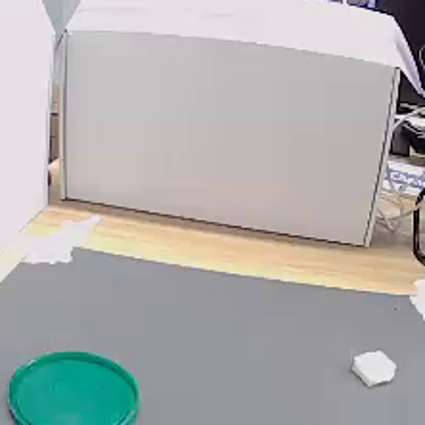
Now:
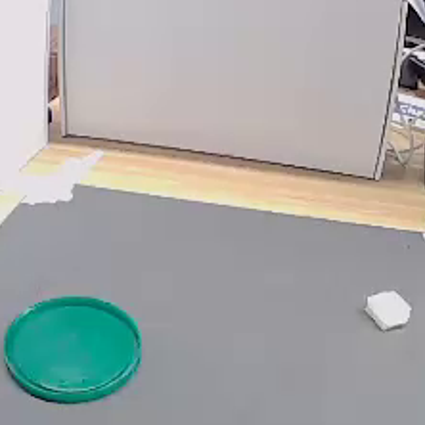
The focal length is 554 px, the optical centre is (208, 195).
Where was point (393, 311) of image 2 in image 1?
[379, 369]
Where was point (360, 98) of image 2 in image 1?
[352, 167]
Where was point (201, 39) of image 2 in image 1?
[199, 108]
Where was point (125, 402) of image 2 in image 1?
out of view
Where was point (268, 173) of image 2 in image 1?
[261, 240]
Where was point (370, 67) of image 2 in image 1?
[362, 137]
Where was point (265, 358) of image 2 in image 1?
[255, 412]
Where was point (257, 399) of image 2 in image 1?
out of view
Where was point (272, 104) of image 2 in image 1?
[266, 173]
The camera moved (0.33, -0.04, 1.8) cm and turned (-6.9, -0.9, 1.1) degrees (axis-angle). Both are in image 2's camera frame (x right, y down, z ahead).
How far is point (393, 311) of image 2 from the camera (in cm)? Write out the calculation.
Match in image 1: (379, 369)
Lens distortion: too large to triangulate
Depth ≈ 34.3 cm
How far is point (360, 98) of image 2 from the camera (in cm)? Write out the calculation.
Match in image 1: (352, 167)
Lens distortion: too large to triangulate
Depth ≈ 49.8 cm
